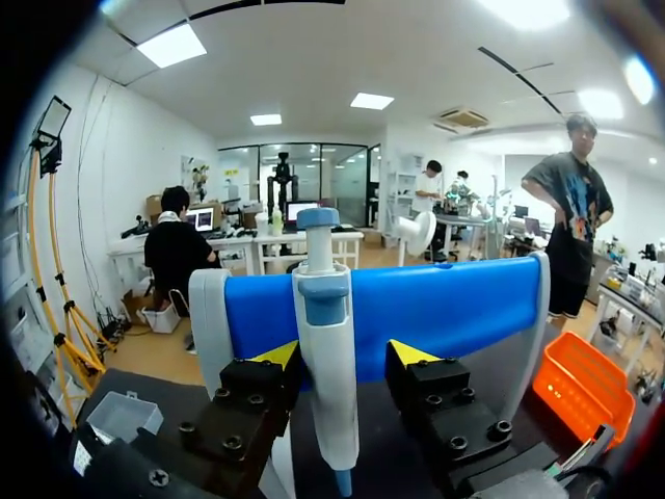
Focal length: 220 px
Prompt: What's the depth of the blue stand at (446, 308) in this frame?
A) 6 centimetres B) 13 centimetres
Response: B

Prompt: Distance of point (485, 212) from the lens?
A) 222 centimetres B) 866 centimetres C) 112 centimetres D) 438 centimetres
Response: A

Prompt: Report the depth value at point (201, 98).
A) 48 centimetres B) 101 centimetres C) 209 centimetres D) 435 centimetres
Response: C

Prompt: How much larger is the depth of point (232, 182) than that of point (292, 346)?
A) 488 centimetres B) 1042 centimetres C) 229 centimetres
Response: A

